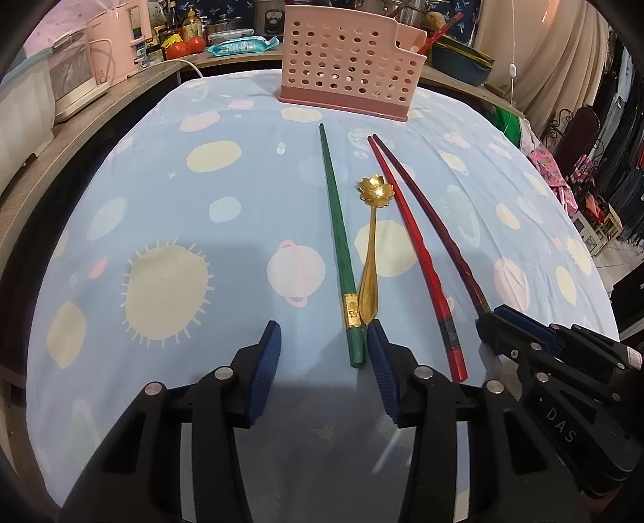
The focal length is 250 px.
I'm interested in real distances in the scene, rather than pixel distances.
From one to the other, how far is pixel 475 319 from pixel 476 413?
0.093m

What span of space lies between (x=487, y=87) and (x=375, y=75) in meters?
0.840

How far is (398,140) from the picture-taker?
0.249m

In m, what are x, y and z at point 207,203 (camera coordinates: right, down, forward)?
(-0.085, -0.043, 0.167)

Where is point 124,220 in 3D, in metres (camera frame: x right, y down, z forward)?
(-0.160, -0.033, 0.151)

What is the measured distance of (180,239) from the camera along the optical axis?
0.147 m

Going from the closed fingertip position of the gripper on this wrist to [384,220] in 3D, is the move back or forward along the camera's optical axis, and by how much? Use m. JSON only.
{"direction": "forward", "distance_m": 0.045}

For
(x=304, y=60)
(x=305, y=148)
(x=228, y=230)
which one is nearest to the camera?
(x=228, y=230)

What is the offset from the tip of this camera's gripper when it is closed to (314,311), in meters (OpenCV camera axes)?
(-0.004, -0.007, 0.002)

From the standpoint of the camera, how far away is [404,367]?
0.082 meters

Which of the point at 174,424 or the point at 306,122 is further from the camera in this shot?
the point at 306,122

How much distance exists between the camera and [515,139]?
0.684m

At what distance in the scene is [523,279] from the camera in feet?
0.531

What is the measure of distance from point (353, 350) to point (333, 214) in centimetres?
9.4

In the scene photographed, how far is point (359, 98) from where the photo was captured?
276mm

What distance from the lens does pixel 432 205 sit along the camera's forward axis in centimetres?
19.2

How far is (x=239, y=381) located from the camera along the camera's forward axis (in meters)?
0.075

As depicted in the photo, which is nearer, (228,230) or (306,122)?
(228,230)

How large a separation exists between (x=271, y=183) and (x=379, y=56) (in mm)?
224

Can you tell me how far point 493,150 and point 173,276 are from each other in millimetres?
441

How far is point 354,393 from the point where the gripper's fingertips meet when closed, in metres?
0.041

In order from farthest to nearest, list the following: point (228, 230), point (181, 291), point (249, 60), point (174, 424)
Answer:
1. point (249, 60)
2. point (228, 230)
3. point (181, 291)
4. point (174, 424)

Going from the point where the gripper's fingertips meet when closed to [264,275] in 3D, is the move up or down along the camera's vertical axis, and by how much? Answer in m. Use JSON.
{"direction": "up", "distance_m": 0.026}

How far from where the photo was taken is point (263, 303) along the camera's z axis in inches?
5.19

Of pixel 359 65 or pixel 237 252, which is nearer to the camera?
pixel 237 252

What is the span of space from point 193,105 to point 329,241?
0.304 metres

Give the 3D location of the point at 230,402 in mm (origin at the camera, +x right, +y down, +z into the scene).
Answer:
(-30, 46, 66)
